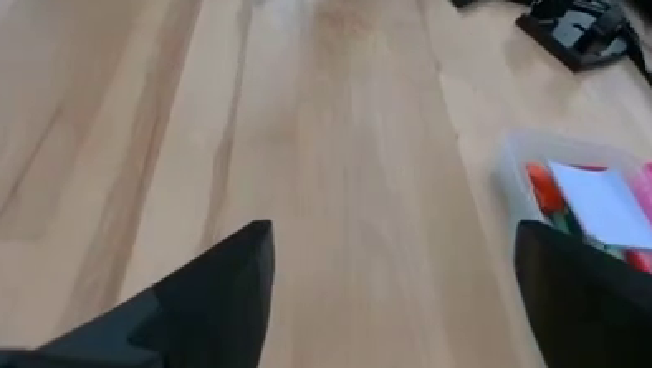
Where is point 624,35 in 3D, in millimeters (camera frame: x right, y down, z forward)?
(392, -194, 677)

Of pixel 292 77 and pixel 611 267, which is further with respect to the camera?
pixel 292 77

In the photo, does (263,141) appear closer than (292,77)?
Yes

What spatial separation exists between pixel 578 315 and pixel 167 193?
11.59 inches

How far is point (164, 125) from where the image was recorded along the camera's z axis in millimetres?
378

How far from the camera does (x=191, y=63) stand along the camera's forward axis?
1.412 ft

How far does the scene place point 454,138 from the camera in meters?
0.459

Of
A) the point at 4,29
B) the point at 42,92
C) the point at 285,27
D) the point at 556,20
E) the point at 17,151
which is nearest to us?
the point at 17,151

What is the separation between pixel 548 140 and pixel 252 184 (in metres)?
0.247

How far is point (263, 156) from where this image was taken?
385 millimetres

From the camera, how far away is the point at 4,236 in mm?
294

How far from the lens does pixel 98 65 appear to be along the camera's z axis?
1.317 feet

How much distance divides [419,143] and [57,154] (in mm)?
268

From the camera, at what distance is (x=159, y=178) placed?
34.6 centimetres

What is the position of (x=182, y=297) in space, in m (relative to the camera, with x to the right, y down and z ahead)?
(-0.019, 0.015, 0.073)

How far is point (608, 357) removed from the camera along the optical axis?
75mm

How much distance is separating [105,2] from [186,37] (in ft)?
0.254

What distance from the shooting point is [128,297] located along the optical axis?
0.290 metres

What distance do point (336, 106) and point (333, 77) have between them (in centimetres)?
4.0

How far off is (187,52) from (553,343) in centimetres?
40.3

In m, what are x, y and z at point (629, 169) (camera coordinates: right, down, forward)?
(0.260, -0.012, 0.449)

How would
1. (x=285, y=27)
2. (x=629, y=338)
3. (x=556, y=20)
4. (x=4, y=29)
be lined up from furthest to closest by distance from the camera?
(x=556, y=20) > (x=285, y=27) > (x=4, y=29) > (x=629, y=338)

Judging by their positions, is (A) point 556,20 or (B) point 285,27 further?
(A) point 556,20
